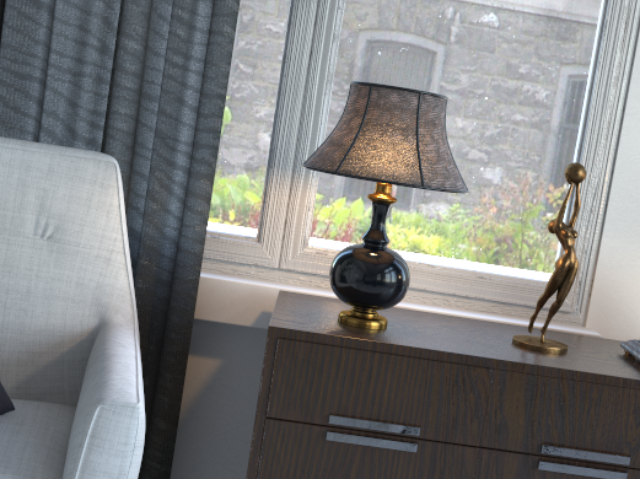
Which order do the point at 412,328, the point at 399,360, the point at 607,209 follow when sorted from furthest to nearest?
the point at 607,209, the point at 412,328, the point at 399,360

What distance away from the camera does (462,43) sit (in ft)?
7.07

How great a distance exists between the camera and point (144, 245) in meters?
2.04

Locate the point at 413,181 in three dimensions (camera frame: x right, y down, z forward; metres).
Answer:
(0.14, -0.09, 1.68)

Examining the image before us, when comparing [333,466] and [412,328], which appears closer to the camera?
[333,466]

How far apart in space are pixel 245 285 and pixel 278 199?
19 cm

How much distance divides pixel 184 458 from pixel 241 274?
395 millimetres

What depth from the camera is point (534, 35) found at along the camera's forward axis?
2153 millimetres

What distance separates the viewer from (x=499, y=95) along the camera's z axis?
217cm

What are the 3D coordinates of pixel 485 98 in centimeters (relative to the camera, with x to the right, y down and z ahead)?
(33, -28, 217)

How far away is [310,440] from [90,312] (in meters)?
0.48

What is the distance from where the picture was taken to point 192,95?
80.6 inches

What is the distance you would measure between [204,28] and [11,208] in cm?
48

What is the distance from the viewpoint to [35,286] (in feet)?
6.22

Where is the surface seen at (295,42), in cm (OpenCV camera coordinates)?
(-5, -38, 213)

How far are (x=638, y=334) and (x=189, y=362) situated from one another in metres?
0.91

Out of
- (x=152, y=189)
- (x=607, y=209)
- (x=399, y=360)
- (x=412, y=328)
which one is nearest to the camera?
(x=399, y=360)

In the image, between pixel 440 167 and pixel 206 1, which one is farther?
pixel 206 1

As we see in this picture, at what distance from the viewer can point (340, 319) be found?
1.81 m

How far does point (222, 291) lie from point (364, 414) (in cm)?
51

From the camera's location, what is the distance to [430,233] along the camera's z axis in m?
2.20

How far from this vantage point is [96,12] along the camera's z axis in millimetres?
1970

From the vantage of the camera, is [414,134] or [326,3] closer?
[414,134]
